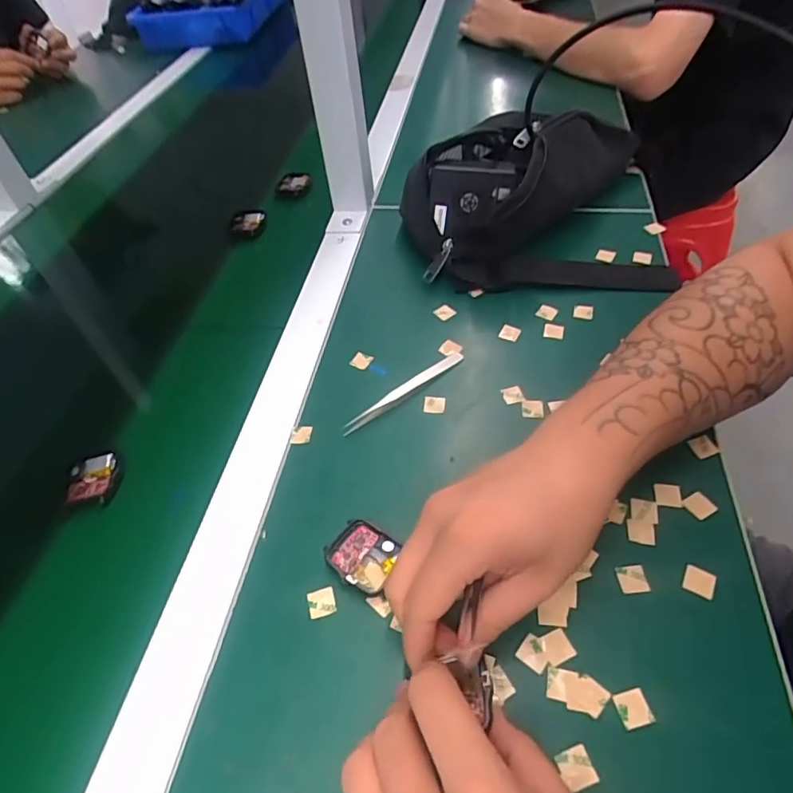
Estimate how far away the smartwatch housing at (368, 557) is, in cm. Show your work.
Edge pixels: (334, 540), (390, 572)
Physical size across the line of sight ≈ 3.9 cm
Apparent size = √((390 − 334)² + (572 − 540)²) = 64 px
Focal length ≈ 530 px
Distance = focal length × physical size ÷ apparent size = 530 × 3.9 ÷ 64 = 32.3 cm
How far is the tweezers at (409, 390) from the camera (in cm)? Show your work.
Edge pixels: (343, 431), (461, 354)
Physical size across the line of sight ≈ 10.9 cm
Apparent size = √((461 − 343)² + (431 − 354)²) = 141 px
Distance = focal length × physical size ÷ apparent size = 530 × 10.9 ÷ 141 = 41.0 cm
